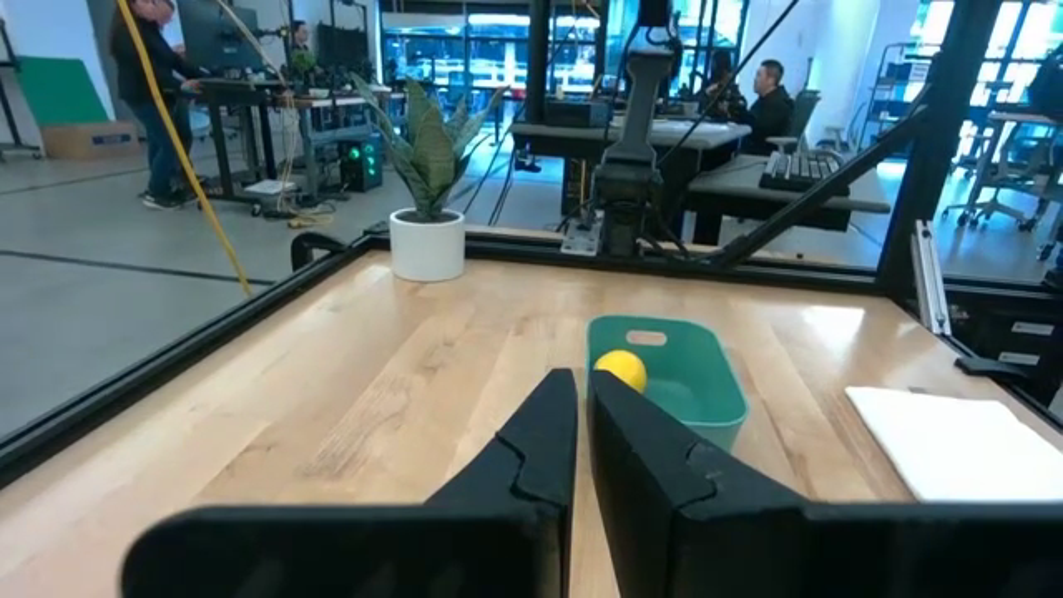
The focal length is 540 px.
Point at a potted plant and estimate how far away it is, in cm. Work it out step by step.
Location: (429, 155)
Opposite edges: (411, 280), (428, 95)
Apparent size = sqrt((428 - 411)^2 + (280 - 95)^2) = 186 px
Real size ≈ 21.9 cm
Distance = focal length * real size / apparent size = 540 * 21.9 / 186 = 63.6 cm
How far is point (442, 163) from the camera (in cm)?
63.6
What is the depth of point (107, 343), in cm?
214.9
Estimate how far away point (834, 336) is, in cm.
58.1
